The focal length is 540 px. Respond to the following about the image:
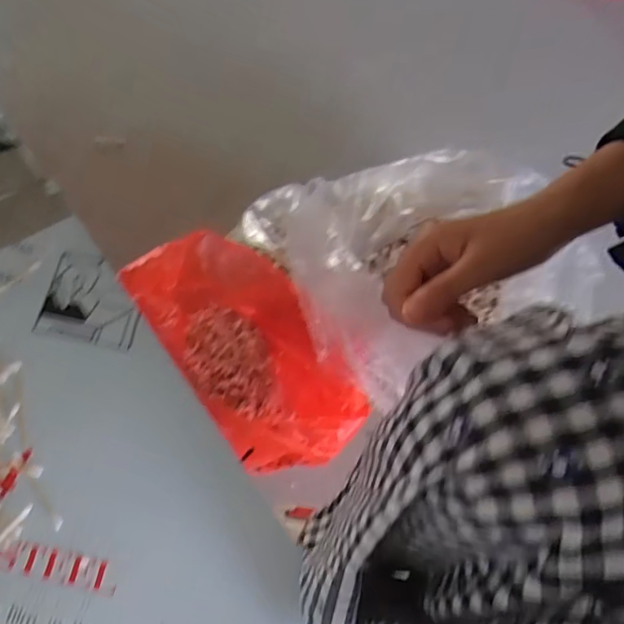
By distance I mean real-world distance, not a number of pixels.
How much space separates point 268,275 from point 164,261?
17.6 centimetres

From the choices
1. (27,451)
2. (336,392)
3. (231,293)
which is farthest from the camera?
(231,293)

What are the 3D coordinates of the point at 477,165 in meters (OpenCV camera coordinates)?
(0.259, -0.231, 0.941)

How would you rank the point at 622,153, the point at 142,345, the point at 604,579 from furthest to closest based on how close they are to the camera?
the point at 142,345 → the point at 622,153 → the point at 604,579

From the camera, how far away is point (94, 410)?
17.26 inches

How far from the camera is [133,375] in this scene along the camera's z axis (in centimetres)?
45.9

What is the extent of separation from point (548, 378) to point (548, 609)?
0.089 m

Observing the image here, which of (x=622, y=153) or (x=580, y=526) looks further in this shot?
(x=622, y=153)

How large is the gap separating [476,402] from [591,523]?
0.057 metres

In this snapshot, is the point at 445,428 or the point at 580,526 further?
the point at 445,428

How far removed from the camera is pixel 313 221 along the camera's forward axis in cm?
85.5

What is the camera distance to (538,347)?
231 mm

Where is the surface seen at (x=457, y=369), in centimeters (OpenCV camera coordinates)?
(6.1, 2.7, 24.4)

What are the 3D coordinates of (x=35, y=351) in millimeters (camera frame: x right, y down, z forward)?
(-250, 37, 455)

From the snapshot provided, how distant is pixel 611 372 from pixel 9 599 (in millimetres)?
409

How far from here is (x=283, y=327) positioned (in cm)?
89.0

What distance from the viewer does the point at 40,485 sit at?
40.0 cm

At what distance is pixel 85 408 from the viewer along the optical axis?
0.438 m

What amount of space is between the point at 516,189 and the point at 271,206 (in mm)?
386

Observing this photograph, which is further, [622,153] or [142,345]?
[142,345]

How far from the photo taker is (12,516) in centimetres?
38.5

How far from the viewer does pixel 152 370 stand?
46.5cm

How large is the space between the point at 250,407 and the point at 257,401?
0.047 ft
